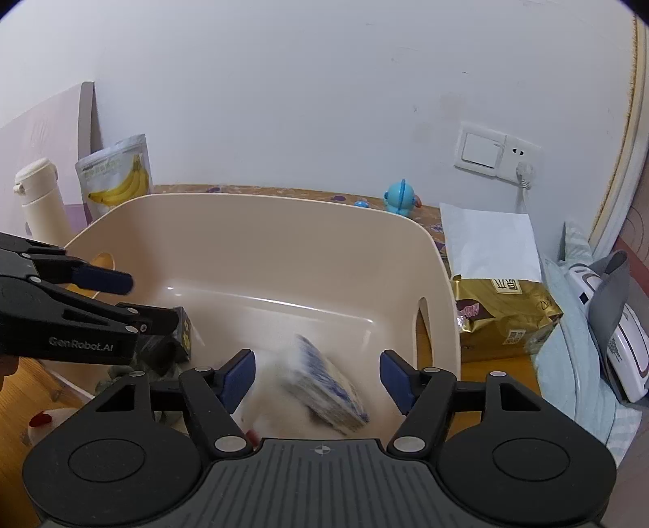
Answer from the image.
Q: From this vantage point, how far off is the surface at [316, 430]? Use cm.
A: 21.4 centimeters
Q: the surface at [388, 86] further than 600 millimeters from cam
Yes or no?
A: no
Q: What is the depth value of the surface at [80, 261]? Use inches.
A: 6.8 inches
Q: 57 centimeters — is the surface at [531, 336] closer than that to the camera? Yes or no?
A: yes
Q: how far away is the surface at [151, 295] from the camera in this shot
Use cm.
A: 30.6 centimeters
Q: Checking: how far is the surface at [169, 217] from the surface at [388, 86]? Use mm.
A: 396 millimeters
